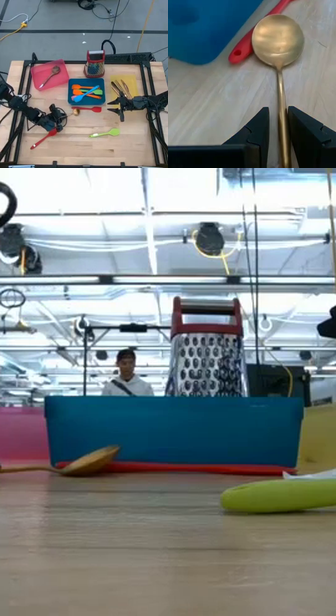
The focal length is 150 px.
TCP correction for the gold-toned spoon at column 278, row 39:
right by 0.4 cm and up by 4.8 cm
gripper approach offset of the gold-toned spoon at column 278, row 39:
4.9 cm
